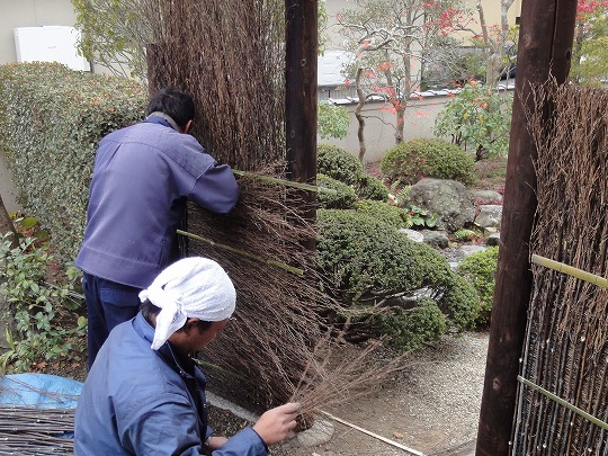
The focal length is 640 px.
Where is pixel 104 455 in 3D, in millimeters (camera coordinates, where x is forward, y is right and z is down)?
(2214, -711, 809)

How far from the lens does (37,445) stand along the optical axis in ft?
12.6

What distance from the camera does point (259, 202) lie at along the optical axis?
3727 mm

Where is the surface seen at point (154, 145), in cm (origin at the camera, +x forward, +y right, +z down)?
(340, -80, -44)

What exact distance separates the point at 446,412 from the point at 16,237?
4737mm

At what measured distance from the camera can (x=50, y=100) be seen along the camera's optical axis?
19.2ft

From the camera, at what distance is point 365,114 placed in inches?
492

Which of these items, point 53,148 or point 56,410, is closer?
point 56,410

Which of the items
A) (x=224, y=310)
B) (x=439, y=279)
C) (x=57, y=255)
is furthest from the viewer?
(x=57, y=255)

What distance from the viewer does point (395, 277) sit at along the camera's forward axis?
16.0 feet

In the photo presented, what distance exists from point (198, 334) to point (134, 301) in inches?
55.7

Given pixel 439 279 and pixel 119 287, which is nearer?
pixel 119 287

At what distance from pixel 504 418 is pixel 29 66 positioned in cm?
758

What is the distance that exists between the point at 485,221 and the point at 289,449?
6202 millimetres

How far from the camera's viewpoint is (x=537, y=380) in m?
2.61

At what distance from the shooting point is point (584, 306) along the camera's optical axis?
2.38m

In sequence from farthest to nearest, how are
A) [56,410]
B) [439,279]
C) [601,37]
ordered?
[601,37] → [439,279] → [56,410]

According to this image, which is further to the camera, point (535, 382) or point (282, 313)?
point (282, 313)

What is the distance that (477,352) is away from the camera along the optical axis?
5502mm

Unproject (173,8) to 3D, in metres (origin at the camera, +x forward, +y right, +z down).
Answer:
(3.96, -0.81, -1.37)

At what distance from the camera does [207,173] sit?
348 centimetres

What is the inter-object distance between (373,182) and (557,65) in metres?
5.96

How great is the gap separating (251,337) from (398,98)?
877cm
